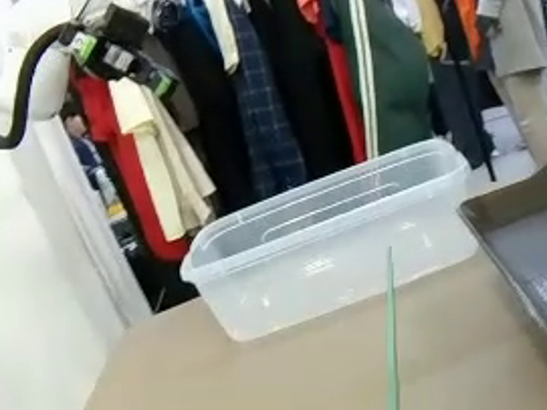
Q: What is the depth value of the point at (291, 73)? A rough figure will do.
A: 6 feet.
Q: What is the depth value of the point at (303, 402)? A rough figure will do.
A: 2 feet.
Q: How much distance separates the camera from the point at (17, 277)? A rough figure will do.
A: 7 feet.
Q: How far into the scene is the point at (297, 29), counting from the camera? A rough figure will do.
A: 6 feet.
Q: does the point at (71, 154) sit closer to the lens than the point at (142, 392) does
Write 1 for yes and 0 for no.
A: 0
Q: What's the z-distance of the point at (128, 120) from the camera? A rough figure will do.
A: 7 feet.
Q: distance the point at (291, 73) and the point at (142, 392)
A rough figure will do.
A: 4 feet.
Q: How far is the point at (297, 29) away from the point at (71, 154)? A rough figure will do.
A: 3 feet.
